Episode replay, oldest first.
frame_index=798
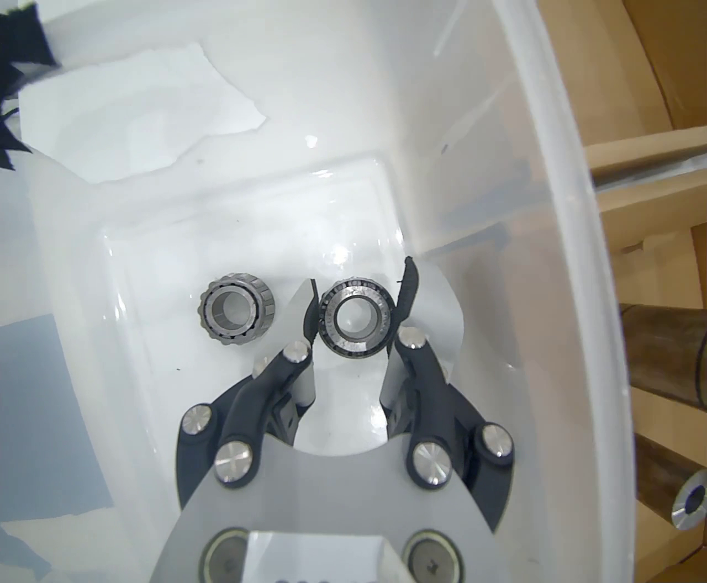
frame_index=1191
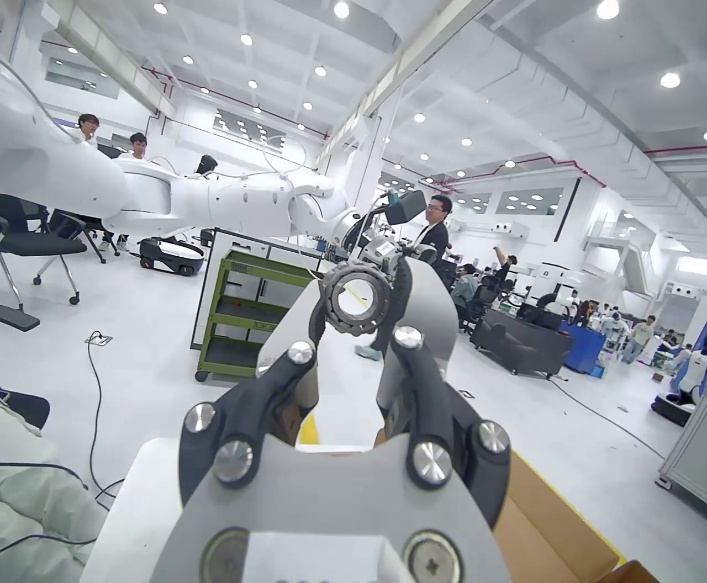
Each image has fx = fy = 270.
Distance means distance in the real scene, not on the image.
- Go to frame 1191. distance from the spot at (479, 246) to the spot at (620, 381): 150 inches
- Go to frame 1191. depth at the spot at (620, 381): 154 inches
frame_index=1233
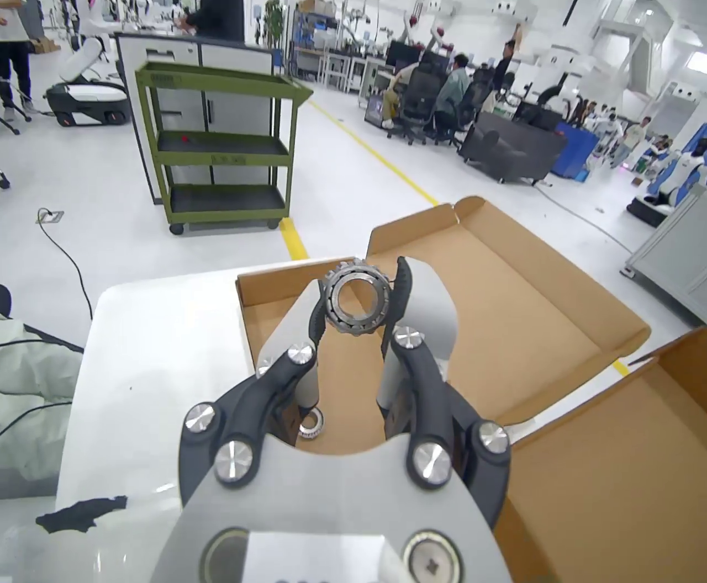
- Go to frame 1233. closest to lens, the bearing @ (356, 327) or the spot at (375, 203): the bearing @ (356, 327)
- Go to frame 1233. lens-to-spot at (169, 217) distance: 52 inches
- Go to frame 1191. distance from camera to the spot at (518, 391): 107 inches
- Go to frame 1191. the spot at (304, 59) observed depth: 180 inches
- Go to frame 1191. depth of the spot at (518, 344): 122 inches
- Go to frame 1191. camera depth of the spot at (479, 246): 260 inches
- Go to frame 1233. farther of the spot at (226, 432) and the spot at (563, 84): the spot at (563, 84)
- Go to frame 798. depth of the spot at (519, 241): 3 inches
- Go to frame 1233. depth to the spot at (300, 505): 2 inches
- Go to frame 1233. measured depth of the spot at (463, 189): 104 inches
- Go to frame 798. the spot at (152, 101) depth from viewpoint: 6 inches
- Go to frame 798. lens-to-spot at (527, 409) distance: 4 inches
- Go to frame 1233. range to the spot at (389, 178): 96 inches
